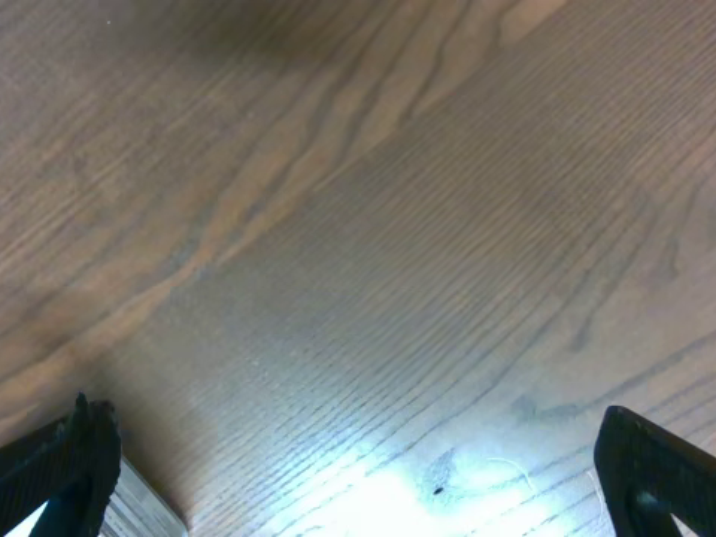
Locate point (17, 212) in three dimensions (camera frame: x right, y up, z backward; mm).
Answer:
(-209, 34, -293)

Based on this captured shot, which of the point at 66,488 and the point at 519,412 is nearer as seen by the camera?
the point at 66,488

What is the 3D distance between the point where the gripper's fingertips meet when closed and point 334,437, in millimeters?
222

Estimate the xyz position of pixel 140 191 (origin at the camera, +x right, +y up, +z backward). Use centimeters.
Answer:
(-13.2, 4.7, -29.4)

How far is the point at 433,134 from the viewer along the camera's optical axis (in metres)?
0.295

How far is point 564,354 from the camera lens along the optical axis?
305mm

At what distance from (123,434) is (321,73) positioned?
256 millimetres

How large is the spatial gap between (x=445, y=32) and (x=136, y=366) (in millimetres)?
280

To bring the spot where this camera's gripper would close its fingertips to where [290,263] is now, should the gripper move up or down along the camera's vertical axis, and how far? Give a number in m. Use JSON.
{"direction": "up", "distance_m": 0.038}

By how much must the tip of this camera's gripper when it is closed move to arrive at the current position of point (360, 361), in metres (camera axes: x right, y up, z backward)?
(0.002, -0.024, -0.207)

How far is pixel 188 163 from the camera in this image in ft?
0.963

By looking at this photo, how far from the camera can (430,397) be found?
0.304 metres

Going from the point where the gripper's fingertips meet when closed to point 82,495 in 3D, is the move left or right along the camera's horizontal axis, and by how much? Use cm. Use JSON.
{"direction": "left", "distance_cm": 4.8}

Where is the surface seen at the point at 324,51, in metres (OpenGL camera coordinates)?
(-0.020, 0.131, -0.291)

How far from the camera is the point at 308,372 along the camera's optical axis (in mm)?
302

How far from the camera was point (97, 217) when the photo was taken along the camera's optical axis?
0.966 ft

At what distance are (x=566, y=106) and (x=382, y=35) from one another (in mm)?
120

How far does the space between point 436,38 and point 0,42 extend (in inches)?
10.33

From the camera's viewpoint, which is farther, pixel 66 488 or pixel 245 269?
pixel 245 269

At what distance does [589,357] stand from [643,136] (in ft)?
0.464

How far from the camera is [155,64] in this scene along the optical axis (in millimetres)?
290

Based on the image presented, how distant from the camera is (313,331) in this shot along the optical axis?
301 mm

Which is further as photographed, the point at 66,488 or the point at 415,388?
the point at 415,388

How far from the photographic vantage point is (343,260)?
0.299 m

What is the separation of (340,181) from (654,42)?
0.211 metres
